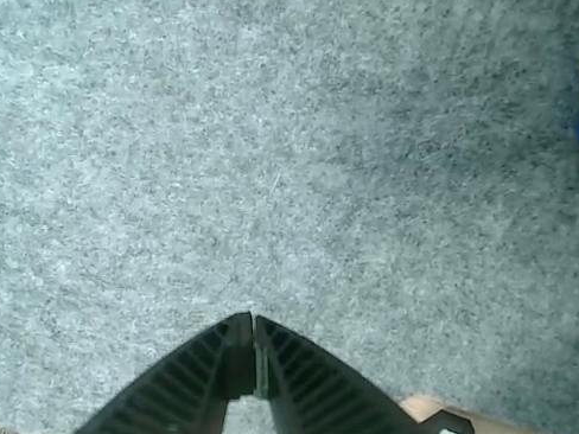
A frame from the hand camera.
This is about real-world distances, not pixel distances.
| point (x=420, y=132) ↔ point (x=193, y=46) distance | 8.5 centimetres |
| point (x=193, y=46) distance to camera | 19.0 centimetres |
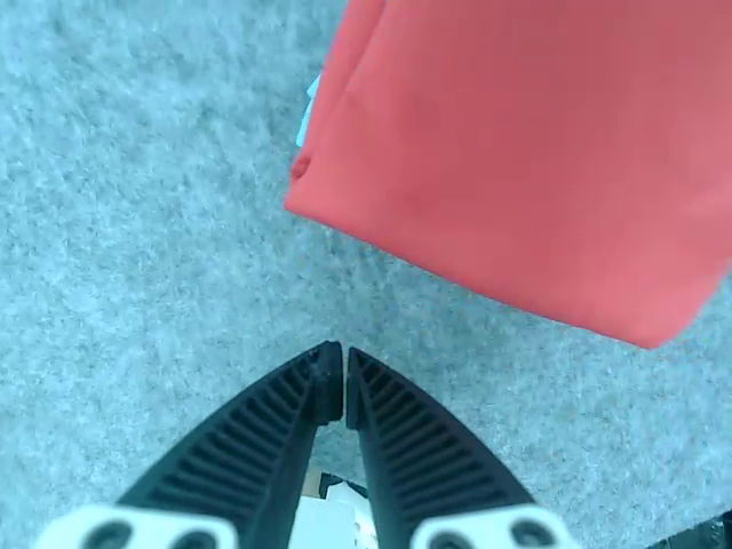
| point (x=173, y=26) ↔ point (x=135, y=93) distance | 3.3 centimetres |
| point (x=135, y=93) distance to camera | 22.5 centimetres |
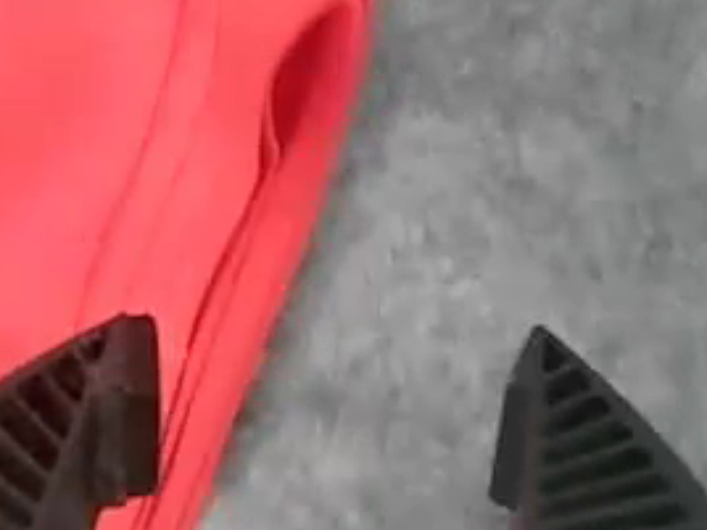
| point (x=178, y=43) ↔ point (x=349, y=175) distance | 4.0 centimetres |
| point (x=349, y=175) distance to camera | 20.8 centimetres |
